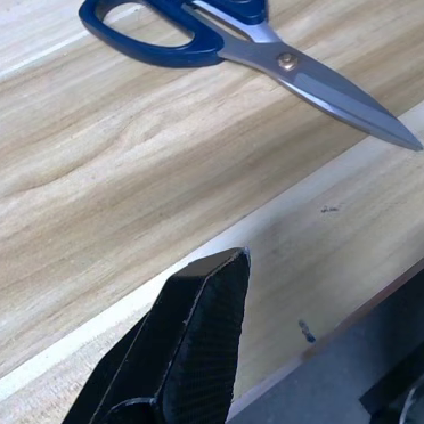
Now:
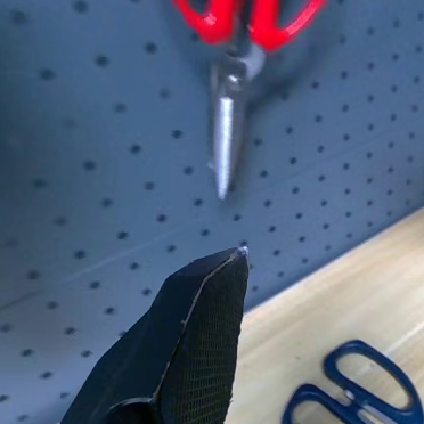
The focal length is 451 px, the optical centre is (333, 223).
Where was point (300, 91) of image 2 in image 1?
out of view
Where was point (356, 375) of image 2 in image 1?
out of view
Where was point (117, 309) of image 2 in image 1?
out of view
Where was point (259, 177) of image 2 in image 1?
out of view
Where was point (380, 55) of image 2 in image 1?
out of view
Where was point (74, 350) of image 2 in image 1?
out of view
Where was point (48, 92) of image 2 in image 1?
out of view
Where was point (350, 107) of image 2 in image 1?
out of view
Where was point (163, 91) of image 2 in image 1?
out of view
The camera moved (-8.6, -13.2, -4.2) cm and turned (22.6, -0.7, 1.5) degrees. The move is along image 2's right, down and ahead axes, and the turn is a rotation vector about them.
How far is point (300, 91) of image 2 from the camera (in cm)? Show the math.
In image 1: out of view, so can't triangulate
Estimated depth ≈ 30.2 cm
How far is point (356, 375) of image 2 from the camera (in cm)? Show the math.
In image 1: out of view, so can't triangulate
Estimated depth ≈ 30.7 cm
